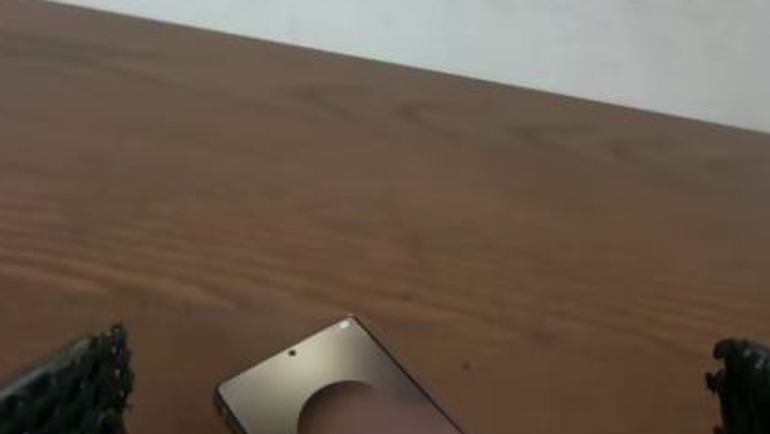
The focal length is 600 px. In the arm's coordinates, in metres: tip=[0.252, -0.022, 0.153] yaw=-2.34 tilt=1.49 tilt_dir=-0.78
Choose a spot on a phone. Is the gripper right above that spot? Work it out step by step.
Phone: pixel (340, 425)
Where the gripper would land: below the picture
Gap right in the picture: about -0.006 m
Gap up in the picture: about 0.095 m
Picture right, in the arm's axes = (cos(yaw), sin(yaw)) = (cos(-2.34), sin(-2.34)) = (-0.696, -0.718)
Picture up, in the arm's axes = (-sin(yaw), cos(yaw)) = (0.718, -0.696)
Move = gap right * picture right + gap up * picture up = -0.006 * (-0.696, -0.718) + 0.095 * (0.718, -0.696) = (0.072, -0.062) m
Goal = tip + move = (0.252, -0.022) + (0.072, -0.062) = (0.324, -0.084) m
Length of the move = sqrt(0.072^2 + (-0.062)^2) = 0.095 m
Lined up (within 0.02 m)? 0.095 >= 0.02, so no
